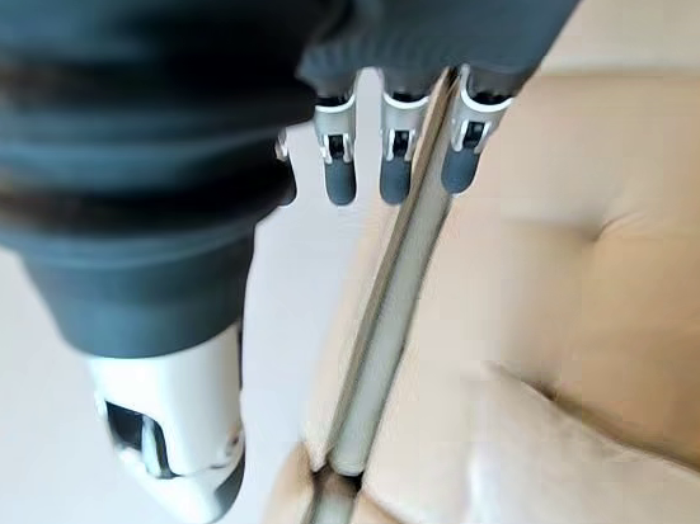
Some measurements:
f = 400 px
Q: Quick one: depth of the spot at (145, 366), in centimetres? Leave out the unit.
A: 6.7
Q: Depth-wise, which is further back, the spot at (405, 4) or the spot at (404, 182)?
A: spot at (404, 182)
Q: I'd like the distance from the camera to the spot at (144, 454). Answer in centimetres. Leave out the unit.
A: 7.7
